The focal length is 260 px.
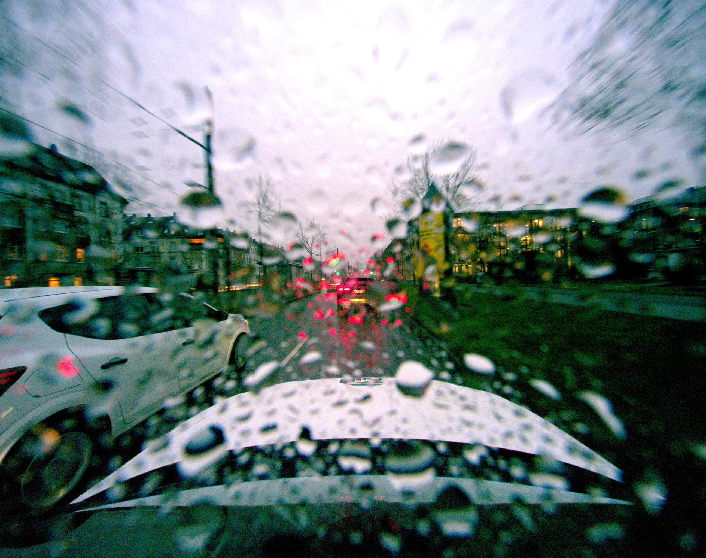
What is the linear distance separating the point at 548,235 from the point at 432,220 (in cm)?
2283

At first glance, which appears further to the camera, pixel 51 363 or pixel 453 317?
pixel 453 317

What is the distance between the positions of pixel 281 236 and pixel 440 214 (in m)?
10.4

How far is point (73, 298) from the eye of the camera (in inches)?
82.4

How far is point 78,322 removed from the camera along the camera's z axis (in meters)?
2.01

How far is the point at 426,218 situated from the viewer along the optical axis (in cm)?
1083

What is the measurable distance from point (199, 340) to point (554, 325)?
24.0ft

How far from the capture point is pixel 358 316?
33.7ft

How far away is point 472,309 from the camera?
9.58 m

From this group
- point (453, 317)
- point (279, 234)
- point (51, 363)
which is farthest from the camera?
point (279, 234)

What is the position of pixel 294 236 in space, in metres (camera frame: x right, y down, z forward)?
(-7.07, -4.52, 29.38)

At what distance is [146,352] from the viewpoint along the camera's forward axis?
252 centimetres

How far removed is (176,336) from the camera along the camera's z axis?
9.72ft

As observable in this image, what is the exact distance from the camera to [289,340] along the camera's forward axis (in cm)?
650

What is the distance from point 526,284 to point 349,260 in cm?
1767

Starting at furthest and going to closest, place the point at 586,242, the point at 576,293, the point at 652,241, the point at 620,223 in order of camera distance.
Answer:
the point at 586,242 > the point at 620,223 > the point at 652,241 > the point at 576,293

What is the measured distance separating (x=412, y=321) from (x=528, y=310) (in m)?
3.91

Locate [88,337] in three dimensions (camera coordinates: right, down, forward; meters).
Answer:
(-2.08, 0.46, 2.04)

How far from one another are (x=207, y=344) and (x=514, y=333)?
5.81 metres

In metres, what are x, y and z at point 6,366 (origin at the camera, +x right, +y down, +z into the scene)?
(-2.08, 0.52, 1.56)

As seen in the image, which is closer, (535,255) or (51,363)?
(51,363)

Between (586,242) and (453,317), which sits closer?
(453,317)

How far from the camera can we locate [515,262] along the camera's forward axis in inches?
1402
